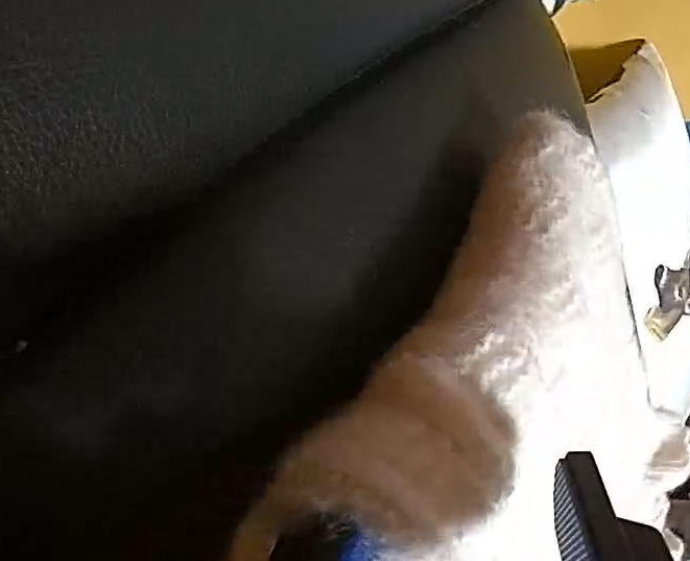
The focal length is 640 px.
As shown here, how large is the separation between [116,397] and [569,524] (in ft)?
0.267

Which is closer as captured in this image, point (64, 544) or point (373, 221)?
point (64, 544)

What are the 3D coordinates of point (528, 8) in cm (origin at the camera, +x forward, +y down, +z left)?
(25.6, -12.0, -7.6)

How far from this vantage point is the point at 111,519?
0.330 feet

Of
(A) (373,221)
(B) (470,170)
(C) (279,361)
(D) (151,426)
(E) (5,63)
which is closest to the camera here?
(E) (5,63)

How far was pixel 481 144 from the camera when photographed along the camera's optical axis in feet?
0.684

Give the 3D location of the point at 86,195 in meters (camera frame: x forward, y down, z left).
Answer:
(0.104, -0.014, 0.045)

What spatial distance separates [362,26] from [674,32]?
28.43 inches

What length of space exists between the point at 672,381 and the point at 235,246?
2.568 feet

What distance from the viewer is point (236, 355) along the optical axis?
126 mm

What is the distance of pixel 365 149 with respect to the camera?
16.4 centimetres

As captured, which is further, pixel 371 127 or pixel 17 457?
pixel 371 127

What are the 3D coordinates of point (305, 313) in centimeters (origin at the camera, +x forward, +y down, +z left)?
(14.1, 0.7, 0.9)

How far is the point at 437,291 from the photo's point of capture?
0.179 m

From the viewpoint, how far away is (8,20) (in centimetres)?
8.8

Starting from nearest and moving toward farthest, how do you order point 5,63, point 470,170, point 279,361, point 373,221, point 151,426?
point 5,63 < point 151,426 < point 279,361 < point 373,221 < point 470,170

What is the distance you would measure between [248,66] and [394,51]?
6.3 cm

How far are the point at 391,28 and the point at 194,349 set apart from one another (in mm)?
109

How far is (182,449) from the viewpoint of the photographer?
0.114 meters

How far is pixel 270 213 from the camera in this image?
138 mm

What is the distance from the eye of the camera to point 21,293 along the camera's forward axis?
0.311 feet

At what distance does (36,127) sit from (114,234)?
2.4 cm

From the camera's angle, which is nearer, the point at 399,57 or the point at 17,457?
the point at 17,457
